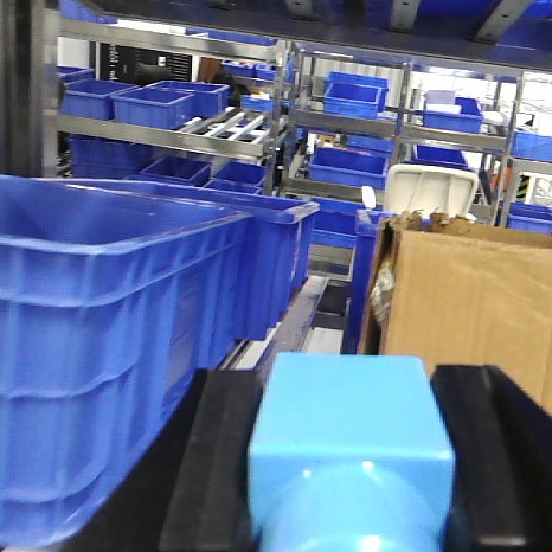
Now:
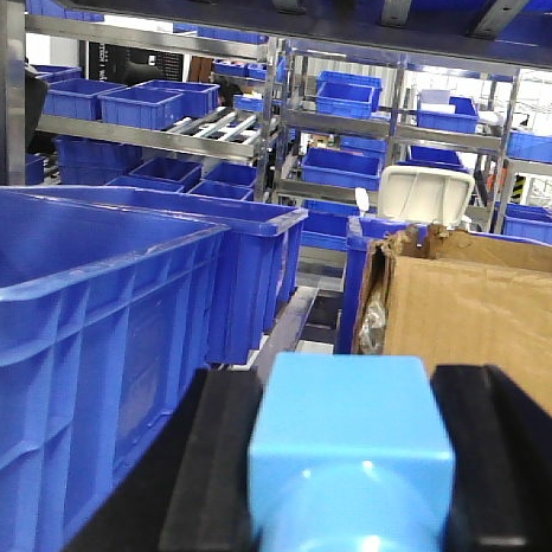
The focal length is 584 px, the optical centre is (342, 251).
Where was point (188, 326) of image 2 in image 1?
[217, 300]
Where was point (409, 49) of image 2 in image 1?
[415, 52]
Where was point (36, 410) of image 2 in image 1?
[114, 347]
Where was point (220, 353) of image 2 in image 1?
[242, 330]
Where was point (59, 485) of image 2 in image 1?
[126, 414]
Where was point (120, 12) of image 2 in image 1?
[145, 18]
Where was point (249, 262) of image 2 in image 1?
[268, 247]
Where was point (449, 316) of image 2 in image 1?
[446, 280]
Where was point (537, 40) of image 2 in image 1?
[535, 44]
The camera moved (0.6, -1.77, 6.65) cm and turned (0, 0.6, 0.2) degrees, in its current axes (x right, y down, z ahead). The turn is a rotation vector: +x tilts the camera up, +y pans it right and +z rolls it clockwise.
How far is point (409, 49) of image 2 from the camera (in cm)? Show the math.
In image 1: (415, 52)
Lens distortion: small
Without the rotation = (415, 52) rotated by (0, -0.6, -0.2) degrees = (408, 52)
Shift in y = 52 - 49 = 3 px, too small to triangulate
Depth ≈ 98.2 cm
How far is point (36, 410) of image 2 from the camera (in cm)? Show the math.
In image 1: (114, 347)
Lens distortion: small
Without the rotation = (114, 347) rotated by (0, -0.6, -0.2) degrees = (107, 348)
Shift in x = 107 - 36 = 71 px
Pixels from centre = 107 - 342 = -235 px
Depth = (focal length · move right - pixels from centre · move ahead) / shift = (584 · 0.6 - (-235) · 6.65) / 71 = (350.4 - (-1562.75)) / 71 = 1913.15 / 71 = 26.9 cm
